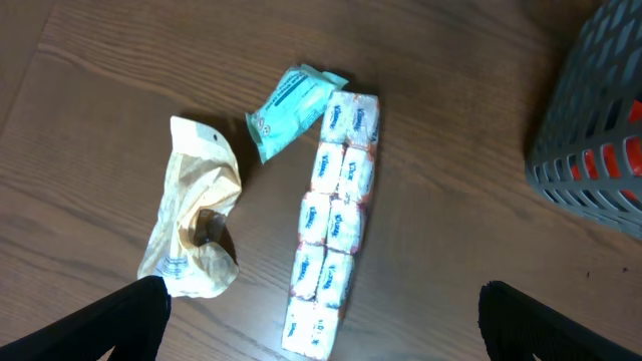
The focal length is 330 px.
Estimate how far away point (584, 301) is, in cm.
36.1
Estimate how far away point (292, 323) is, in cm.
32.0
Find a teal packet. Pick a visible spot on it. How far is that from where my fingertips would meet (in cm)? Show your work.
Where the fingertips would meet: at (319, 296), depth: about 9.5 cm
Teal packet: at (295, 105), depth: about 36.8 cm
Forward = object depth - fingertip depth = 36.8 - 9.5 = 27.3 cm
Right of the fingertips: about -3.0 cm
Down from the fingertips: about -11.8 cm
Distance = sqrt(forward^2 + right^2 + down^2) = sqrt(27.3^2 + (-3.0)^2 + (-11.8)^2) = 29.9 cm
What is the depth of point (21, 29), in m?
0.47
